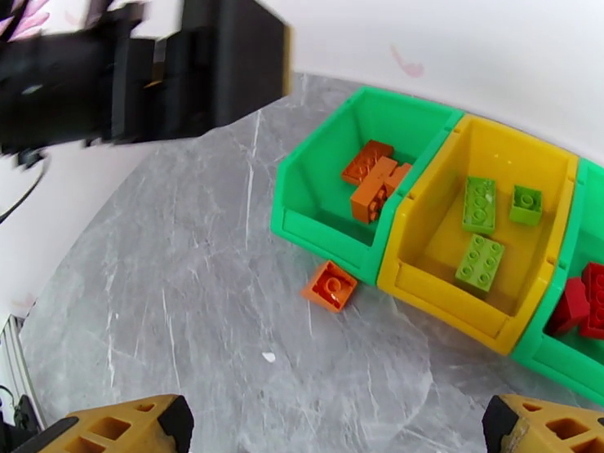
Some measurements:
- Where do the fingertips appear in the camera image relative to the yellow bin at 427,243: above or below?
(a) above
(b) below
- (b)
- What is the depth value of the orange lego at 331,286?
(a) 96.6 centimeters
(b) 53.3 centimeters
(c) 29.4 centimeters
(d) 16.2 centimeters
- (c)
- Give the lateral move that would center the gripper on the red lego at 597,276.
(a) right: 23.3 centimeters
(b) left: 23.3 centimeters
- (a)
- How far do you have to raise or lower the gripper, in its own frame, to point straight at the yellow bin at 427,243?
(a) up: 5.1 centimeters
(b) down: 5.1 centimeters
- (b)
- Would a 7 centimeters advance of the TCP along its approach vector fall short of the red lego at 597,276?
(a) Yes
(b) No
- (a)
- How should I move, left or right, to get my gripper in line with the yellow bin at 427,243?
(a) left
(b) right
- (b)
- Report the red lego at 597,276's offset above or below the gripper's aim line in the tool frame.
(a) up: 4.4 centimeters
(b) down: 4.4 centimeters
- (b)
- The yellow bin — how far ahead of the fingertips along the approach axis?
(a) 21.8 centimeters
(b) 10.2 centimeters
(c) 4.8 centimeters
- (a)
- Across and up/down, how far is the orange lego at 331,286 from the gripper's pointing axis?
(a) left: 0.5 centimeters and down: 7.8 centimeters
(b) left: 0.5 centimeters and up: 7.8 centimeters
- (a)
